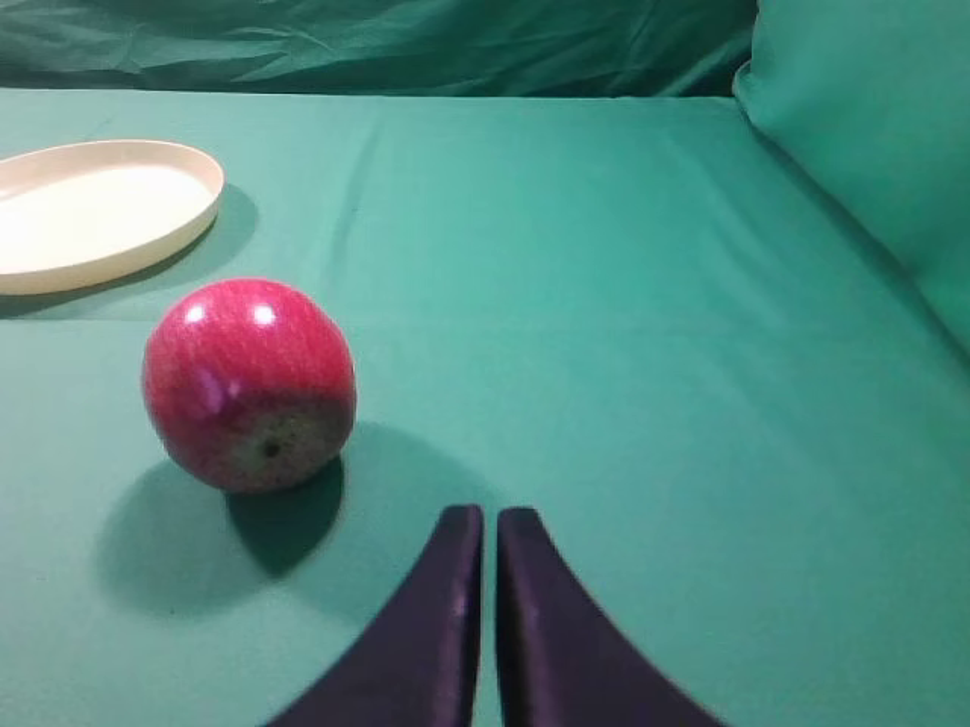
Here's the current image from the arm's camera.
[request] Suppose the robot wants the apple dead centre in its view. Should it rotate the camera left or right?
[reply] Left
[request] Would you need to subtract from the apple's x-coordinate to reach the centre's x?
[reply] No
